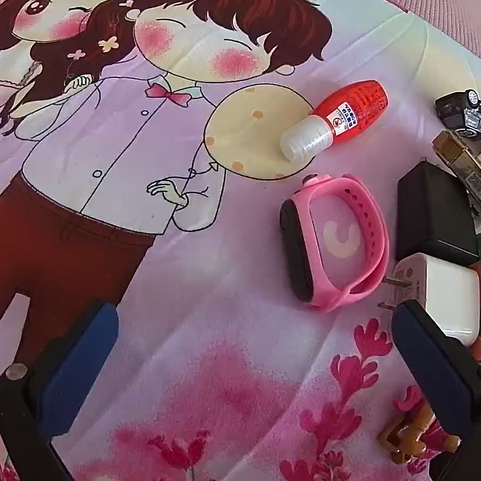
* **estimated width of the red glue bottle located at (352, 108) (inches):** 0.9
